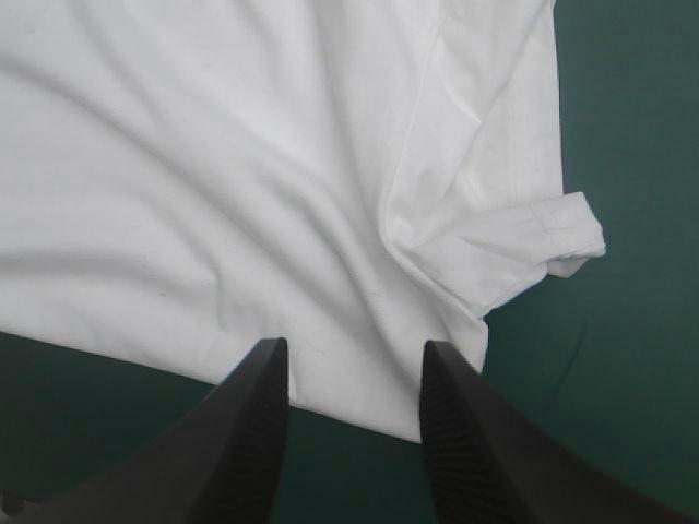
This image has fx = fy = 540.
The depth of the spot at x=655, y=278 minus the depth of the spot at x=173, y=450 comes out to 18 cm.
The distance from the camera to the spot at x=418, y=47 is 26 cm.
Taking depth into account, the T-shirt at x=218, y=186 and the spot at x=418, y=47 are 12 cm apart.
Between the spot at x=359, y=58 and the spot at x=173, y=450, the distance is 20 cm.
